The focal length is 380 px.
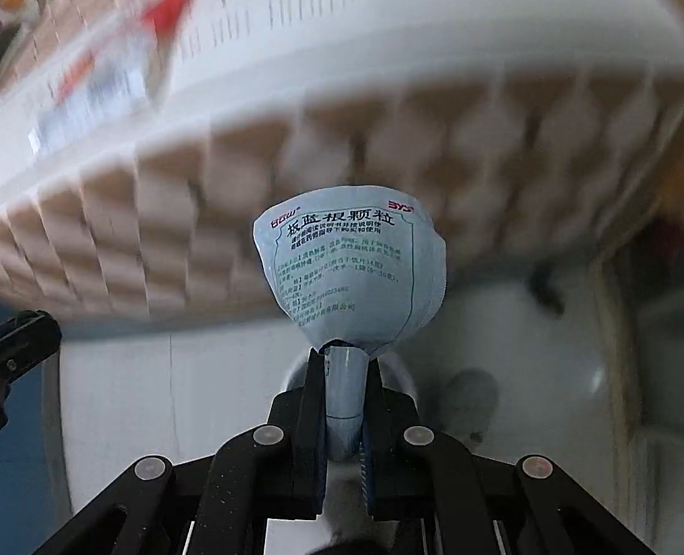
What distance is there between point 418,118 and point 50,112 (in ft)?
1.162

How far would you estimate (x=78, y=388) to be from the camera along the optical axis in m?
1.050

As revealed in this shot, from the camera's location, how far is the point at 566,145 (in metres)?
0.243

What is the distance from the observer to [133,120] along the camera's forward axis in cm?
22.9

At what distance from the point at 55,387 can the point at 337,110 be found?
1449mm

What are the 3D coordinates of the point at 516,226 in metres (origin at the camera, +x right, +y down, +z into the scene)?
(0.167, -0.047, 0.343)

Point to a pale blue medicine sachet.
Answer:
(348, 269)

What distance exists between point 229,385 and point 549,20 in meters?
0.967

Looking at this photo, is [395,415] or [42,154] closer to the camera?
[395,415]

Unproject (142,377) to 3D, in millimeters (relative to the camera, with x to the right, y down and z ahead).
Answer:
(-578, 296, 998)

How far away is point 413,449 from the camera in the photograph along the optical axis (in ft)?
0.246

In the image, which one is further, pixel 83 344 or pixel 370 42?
pixel 83 344

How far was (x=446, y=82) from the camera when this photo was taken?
196 millimetres

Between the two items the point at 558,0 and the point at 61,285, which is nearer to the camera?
the point at 558,0

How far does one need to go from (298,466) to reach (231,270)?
312 mm

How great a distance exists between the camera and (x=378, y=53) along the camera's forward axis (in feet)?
0.645

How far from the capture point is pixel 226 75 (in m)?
0.218

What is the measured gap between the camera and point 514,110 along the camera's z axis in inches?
8.45
